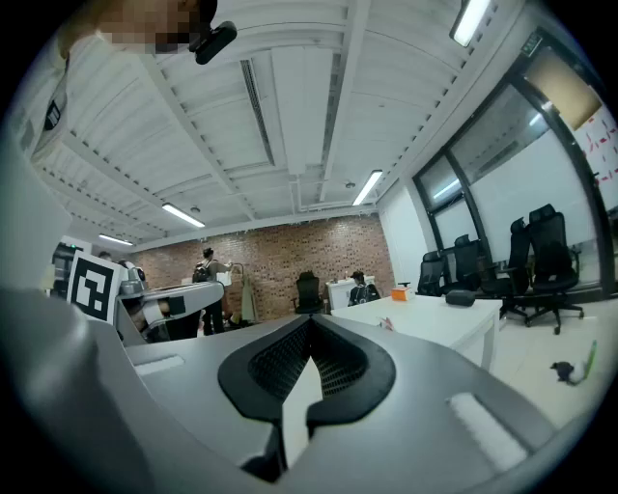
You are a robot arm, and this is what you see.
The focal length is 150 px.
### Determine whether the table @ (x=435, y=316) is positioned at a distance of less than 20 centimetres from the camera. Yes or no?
No

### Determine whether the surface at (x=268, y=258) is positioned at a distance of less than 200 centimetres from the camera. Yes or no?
No

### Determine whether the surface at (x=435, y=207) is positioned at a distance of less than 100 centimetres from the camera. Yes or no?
No

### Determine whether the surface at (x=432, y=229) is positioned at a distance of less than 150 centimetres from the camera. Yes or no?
No

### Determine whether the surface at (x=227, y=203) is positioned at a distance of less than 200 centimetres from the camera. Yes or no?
No

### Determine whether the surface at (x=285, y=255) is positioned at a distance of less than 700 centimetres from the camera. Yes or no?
Yes

